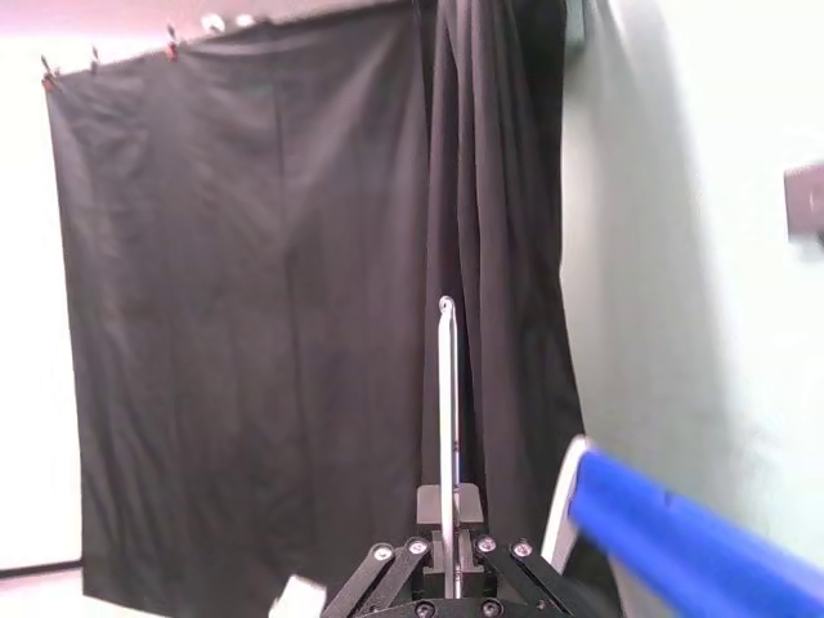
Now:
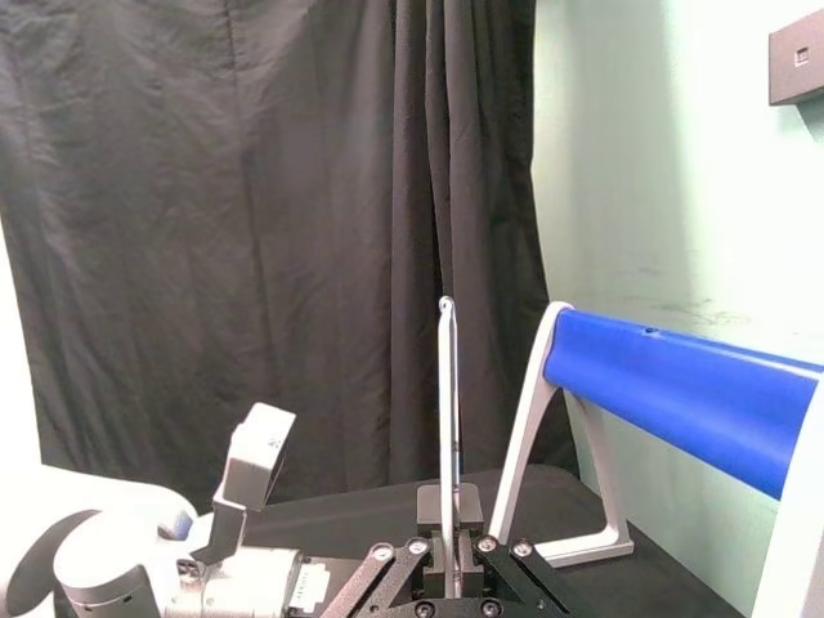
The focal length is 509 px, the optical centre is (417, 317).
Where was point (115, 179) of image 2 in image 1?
[169, 273]
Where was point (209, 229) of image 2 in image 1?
[252, 321]
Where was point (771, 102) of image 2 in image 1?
[790, 234]
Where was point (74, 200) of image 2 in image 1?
[131, 290]
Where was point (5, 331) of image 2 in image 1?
[60, 411]
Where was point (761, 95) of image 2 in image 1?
[779, 227]
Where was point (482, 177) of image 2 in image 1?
[511, 285]
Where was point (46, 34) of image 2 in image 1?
[121, 146]
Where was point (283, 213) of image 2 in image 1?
[322, 307]
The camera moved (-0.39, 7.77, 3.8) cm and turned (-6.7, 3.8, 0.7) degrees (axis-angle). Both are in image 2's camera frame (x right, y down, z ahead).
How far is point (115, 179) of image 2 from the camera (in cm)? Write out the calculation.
Match in image 1: (169, 273)
Lens distortion: small
Without the rotation = (169, 273) rotated by (6.7, -3.8, -0.7) degrees = (120, 213)
Disparity in y = 213 - 179 = 34 px
Pixels from centre = 213 - 317 = -104 px
Depth = (focal length * move down - pixels from centre * move ahead) / disparity = (509 * 7.77 - (-104) * 3.8) / 34 = (3954.93 - (-395.2)) / 34 = 4350.13 / 34 = 127.9 cm
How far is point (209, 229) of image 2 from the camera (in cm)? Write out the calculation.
Match in image 1: (252, 321)
Lens distortion: small
Without the rotation = (252, 321) rotated by (6.7, -3.8, -0.7) degrees = (212, 263)
Disparity in y = 263 - 229 = 34 px
Pixels from centre = 263 - 317 = -54 px
Depth = (focal length * move down - pixels from centre * move ahead) / disparity = (509 * 7.77 - (-54) * 3.8) / 34 = (3954.93 - (-205.2)) / 34 = 4160.13 / 34 = 122.4 cm
